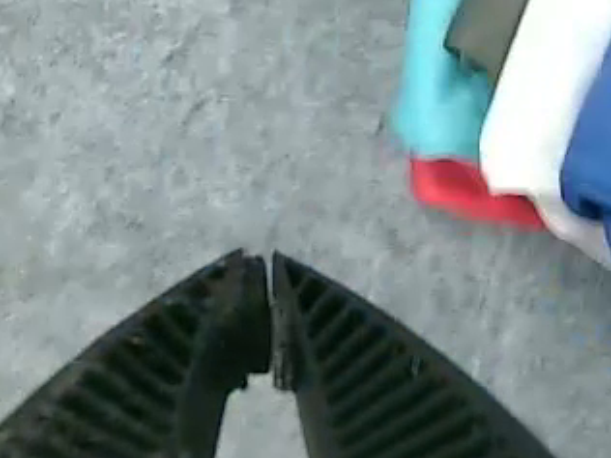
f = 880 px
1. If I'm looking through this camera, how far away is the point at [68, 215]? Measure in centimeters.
approximately 23.9 centimeters
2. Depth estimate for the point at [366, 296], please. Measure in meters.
approximately 0.247 meters
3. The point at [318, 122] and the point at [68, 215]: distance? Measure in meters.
approximately 0.072 meters
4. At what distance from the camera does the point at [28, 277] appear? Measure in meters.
approximately 0.241 meters
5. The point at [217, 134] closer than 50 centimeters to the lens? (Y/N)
Y
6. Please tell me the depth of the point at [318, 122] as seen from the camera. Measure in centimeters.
approximately 23.7 centimeters
